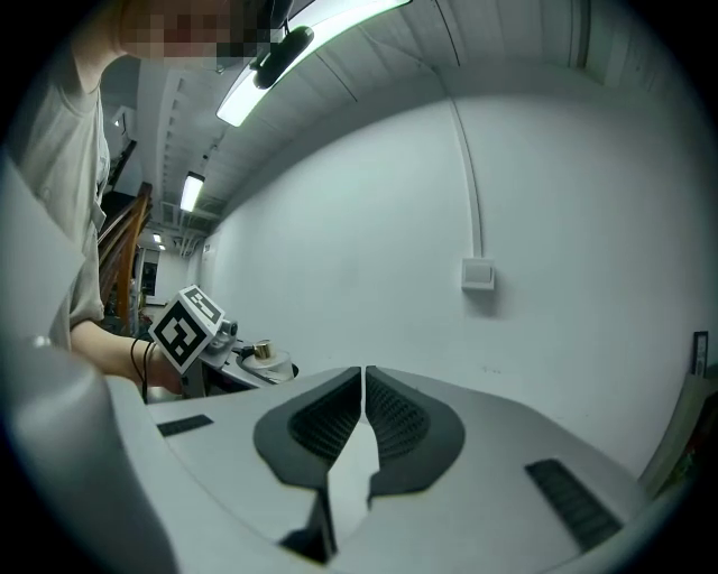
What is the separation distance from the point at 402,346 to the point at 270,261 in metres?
0.94

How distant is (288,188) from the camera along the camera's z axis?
1.03 m

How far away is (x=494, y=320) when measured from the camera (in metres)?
0.39

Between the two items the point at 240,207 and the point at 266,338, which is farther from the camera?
the point at 240,207

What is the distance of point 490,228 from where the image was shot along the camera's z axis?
1.346ft

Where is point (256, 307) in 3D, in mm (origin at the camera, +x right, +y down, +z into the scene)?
(-734, 163, 1076)

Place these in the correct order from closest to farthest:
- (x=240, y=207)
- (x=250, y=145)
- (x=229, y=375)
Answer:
(x=229, y=375), (x=250, y=145), (x=240, y=207)

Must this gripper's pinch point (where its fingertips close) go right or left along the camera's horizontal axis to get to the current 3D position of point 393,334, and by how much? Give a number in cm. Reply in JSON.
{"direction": "right", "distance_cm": 11.3}

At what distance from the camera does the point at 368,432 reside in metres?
0.49

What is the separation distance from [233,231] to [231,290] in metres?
0.71

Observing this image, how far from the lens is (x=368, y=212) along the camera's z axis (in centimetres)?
64.8

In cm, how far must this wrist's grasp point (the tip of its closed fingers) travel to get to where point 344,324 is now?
55.6

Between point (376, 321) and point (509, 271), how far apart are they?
43.9 cm

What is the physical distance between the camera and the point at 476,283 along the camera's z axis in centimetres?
39.0

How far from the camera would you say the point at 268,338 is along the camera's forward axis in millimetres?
953

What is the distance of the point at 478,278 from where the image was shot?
388mm

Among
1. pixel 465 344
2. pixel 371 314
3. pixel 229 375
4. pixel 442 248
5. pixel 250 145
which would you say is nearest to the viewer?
pixel 229 375

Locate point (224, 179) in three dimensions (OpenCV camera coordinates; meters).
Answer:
(-1.800, -1.388, 1.673)

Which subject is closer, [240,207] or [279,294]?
[279,294]

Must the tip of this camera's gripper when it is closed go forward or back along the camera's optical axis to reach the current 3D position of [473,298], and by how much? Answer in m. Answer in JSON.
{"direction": "forward", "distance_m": 0.317}

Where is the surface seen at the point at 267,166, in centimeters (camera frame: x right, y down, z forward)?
(-93.7, -118.8, 137.4)

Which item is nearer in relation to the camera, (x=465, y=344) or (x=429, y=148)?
(x=465, y=344)

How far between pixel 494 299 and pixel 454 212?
0.948 ft

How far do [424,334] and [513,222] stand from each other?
42.6 cm

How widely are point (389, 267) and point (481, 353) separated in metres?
0.39

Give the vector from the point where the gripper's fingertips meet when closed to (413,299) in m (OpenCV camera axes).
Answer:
(0.172, -0.005, 0.413)

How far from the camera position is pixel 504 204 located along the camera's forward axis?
1.277 feet
